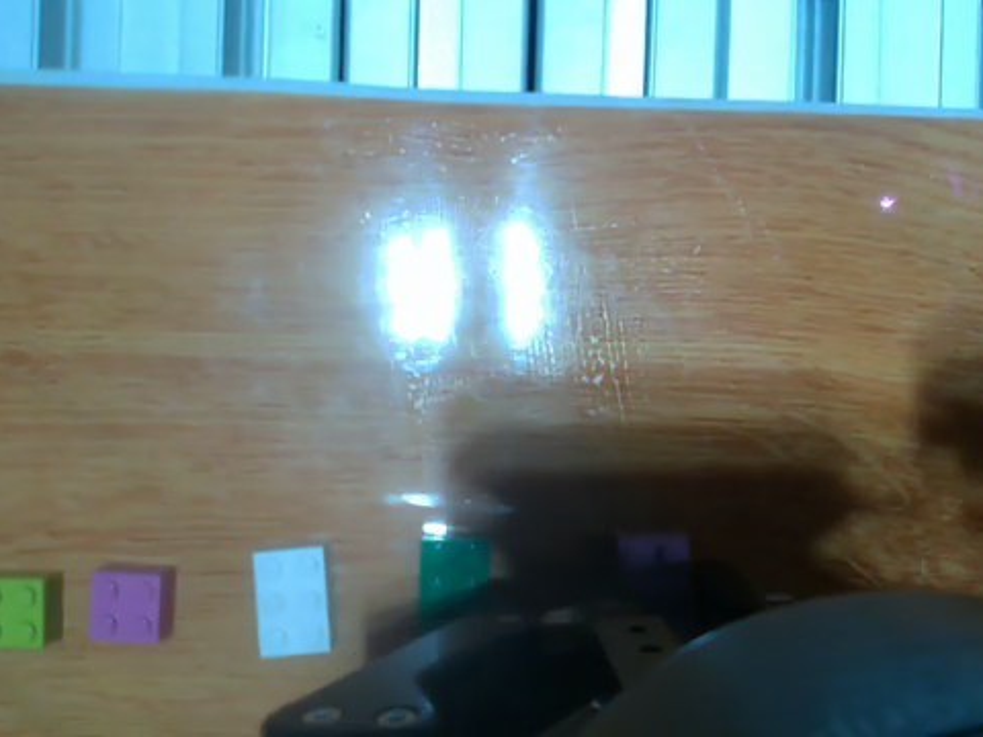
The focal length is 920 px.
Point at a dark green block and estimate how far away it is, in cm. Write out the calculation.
Position in the image: (453, 570)
Edges: (420, 566), (490, 566)
Apparent size = 490 - 420 = 70 px
Actual size: about 1.6 cm
Depth = focal length * actual size / apparent size = 920 * 1.6 / 70 = 21.0 cm
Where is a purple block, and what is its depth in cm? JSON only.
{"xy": [654, 551], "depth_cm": 21.7}
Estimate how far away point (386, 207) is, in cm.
22.2
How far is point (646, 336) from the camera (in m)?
0.22
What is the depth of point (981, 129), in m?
0.22
